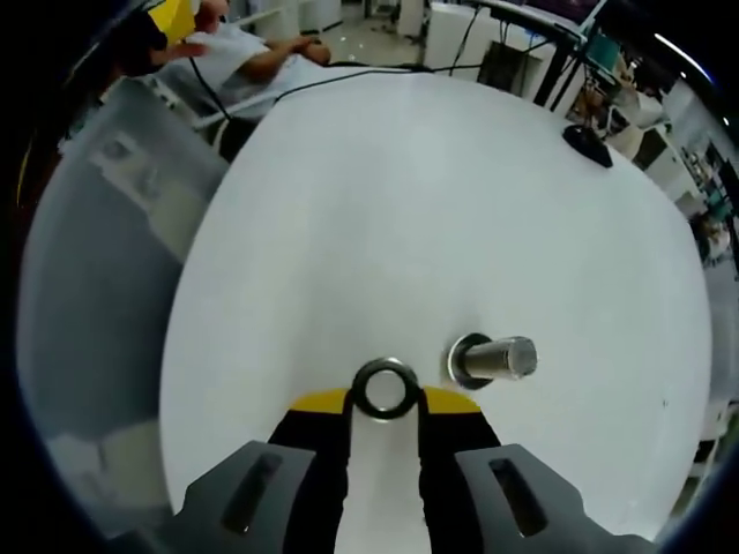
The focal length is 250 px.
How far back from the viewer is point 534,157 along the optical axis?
211mm

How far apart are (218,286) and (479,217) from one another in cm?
21.1

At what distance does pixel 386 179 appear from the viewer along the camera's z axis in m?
0.190

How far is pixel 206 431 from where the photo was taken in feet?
0.401

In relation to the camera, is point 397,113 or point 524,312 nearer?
point 524,312

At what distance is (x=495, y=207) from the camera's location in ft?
0.604

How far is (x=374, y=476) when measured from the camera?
0.120m

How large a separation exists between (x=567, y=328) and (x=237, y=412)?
255mm

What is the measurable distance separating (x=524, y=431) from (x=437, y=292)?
124mm

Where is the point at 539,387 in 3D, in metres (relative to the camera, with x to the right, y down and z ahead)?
(0.118, 0.077, 0.138)

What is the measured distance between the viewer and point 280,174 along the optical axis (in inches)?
7.54

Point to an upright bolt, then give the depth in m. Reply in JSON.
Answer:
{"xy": [495, 359], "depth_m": 0.093}

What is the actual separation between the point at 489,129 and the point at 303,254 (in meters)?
0.246

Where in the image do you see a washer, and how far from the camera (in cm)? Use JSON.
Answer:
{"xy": [383, 389], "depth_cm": 13.9}

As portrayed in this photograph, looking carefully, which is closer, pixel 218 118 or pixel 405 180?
pixel 405 180

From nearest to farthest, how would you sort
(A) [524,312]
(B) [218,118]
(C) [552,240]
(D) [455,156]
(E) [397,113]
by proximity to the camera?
(A) [524,312] < (C) [552,240] < (D) [455,156] < (E) [397,113] < (B) [218,118]

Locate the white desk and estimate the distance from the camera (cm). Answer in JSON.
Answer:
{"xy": [381, 208], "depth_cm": 18.0}

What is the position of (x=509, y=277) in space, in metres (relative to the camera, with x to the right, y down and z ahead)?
(0.099, -0.004, 0.164)

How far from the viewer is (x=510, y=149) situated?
0.697 ft

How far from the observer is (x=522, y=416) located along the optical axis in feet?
0.433
